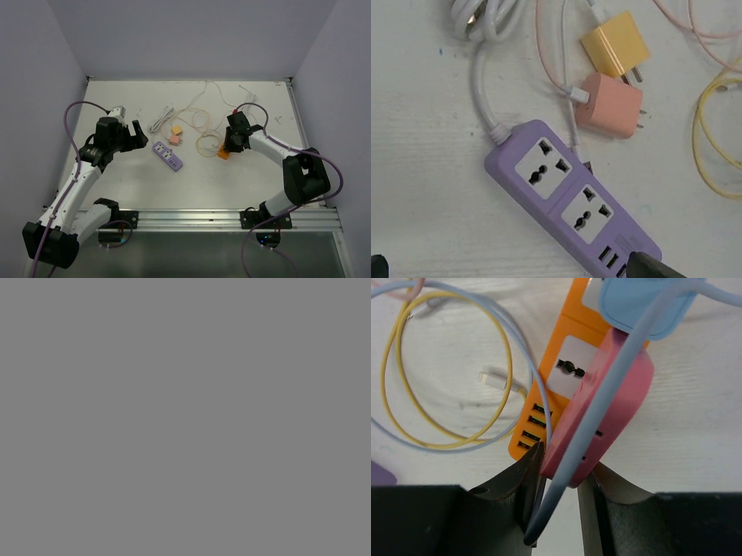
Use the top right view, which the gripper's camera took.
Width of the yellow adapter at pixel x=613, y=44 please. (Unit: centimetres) 4.4 cm
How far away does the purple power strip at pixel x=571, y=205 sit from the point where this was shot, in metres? 0.304 m
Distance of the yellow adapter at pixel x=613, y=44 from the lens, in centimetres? 32.0 cm
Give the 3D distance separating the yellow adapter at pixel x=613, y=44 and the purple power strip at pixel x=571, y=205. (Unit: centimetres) 13.1 cm
